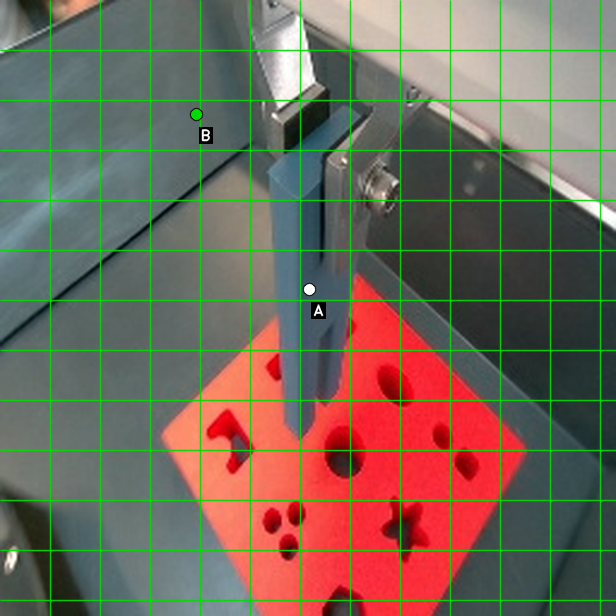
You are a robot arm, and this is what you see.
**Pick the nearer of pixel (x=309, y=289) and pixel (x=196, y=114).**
Pixel (x=309, y=289)

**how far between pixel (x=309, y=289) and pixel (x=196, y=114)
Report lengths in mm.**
448 millimetres

